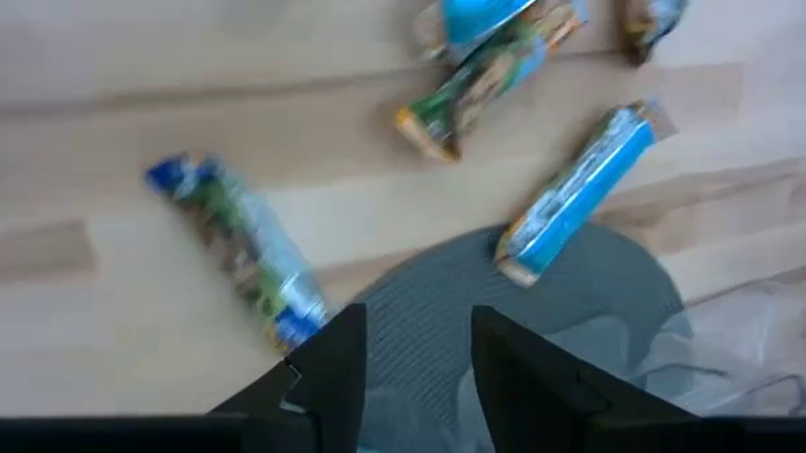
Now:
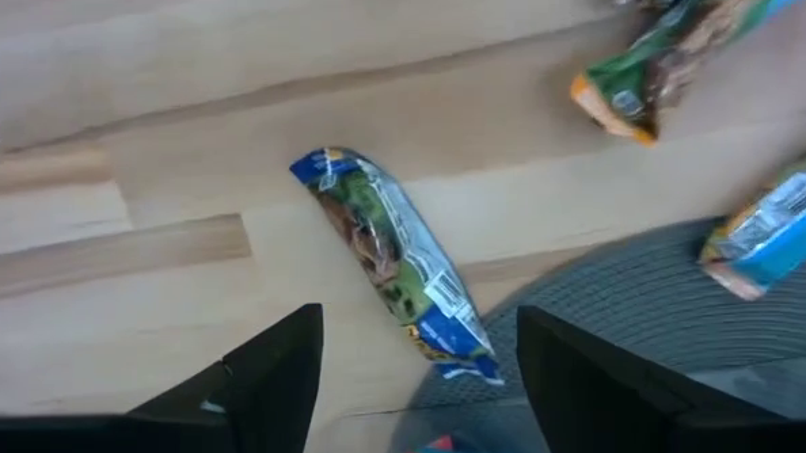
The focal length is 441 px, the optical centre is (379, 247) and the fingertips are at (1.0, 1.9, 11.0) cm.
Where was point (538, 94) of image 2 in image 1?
[369, 122]
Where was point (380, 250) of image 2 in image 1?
[238, 255]
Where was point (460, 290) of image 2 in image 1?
[314, 290]
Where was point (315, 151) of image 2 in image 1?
[172, 159]
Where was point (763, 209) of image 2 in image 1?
[530, 217]
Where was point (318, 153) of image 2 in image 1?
[175, 161]
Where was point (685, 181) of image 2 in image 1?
[480, 196]
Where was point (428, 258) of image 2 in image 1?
[283, 261]
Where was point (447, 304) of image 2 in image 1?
[302, 303]
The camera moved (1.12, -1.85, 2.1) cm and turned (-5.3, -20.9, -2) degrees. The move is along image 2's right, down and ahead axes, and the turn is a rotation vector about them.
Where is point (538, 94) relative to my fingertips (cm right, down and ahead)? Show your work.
Match in image 1: (369, 122)
Lens distortion: small
Without the rotation = (369, 122) rotated by (5.3, 20.9, 2) degrees = (544, 69)
Parallax in y = 69 − 94 = -25 px
Pixels from centre = 69 − 247 = -178 px
Depth = (focal length × move down − pixels from centre × move ahead) / parallax = (441 × (-1.85) − (-178) × 2.1) / (-25) = (-815.85 − (-373.8)) / (-25) = -442.05 / (-25) = 17.7 cm
Right of the camera = (x − centre x) × depth / focal length = (538 − 379) × 17.7 / 441 = 6.4 cm
Down from the camera = (y − centre y) × depth / focal length = (94 − 247) × 17.7 / 441 = -6.1 cm
Offset = (right, down, depth) − fingertips = (6.4, -6.1, 17.7) − (1.0, 1.9, 11.0) = (5.4, -8.0, 6.7) cm
Would closing now pinch that exact spot? no
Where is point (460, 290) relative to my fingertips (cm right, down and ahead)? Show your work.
Match in image 1: (314, 290)
Lens distortion: small
Without the rotation = (314, 290) rotated by (5.3, 20.9, 2) degrees = (476, 249)
Parallax in y = 249 − 290 = -41 px
Pixels from centre = 249 − 247 = 2 px
Depth = (focal length × move down − pixels from centre × move ahead) / parallax = (441 × (-1.85) − 2 × 2.1) / (-41) = (-815.85 − 4.2) / (-41) = -820.05 / (-41) = 20.0 cm
Right of the camera = (x − centre x) × depth / focal length = (460 − 379) × 20.0 / 441 = 3.7 cm
Down from the camera = (y − centre y) × depth / focal length = (290 − 247) × 20.0 / 441 = 2.0 cm
Offset = (right, down, depth) − fingertips = (3.7, 2.0, 20.0) − (1.0, 1.9, 11.0) = (2.7, 0.1, 9.0) cm
Would closing now pinch that exact spot? no
